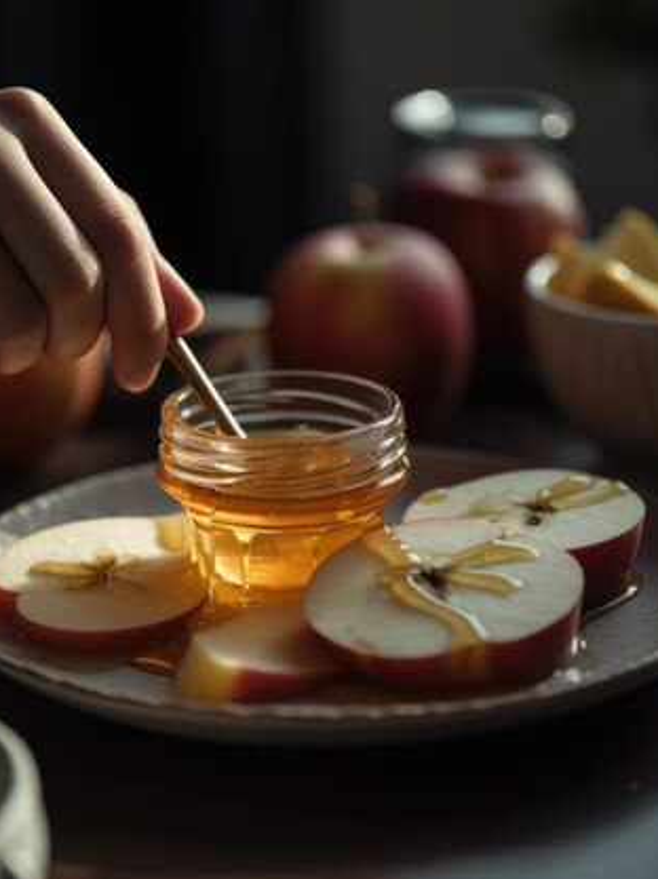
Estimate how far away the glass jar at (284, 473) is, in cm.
77.0
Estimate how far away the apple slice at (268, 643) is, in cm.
66.8
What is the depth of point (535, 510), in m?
0.784
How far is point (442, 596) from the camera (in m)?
0.673
